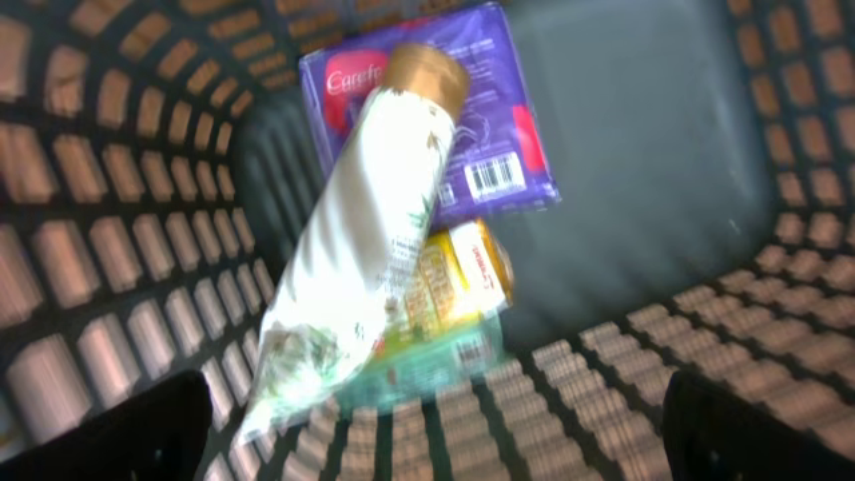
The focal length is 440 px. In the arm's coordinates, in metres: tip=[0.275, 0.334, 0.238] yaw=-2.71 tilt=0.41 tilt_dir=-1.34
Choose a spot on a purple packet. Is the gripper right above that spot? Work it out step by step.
Purple packet: at (497, 181)
Where the gripper would land: (406, 296)
Offset right in the image ≈ 0.054 m
Offset up in the image ≈ 0.062 m
Image right, in the arm's axes = (cos(yaw), sin(yaw)) = (cos(-2.71), sin(-2.71)) = (-0.908, -0.418)
Image up, in the arm's axes = (-sin(yaw), cos(yaw)) = (0.418, -0.908)
Move = offset right × image right + offset up × image up = 0.054 × (-0.908, -0.418) + 0.062 × (0.418, -0.908) = (-0.023, -0.079) m
Goal = tip + move = (0.275, 0.334) + (-0.023, -0.079) = (0.252, 0.255) m
Distance to move = √((-0.023)² + (-0.079)²) = 0.082 m
Lined up (within 0.02 m)? 0.082 ≥ 0.02, so no
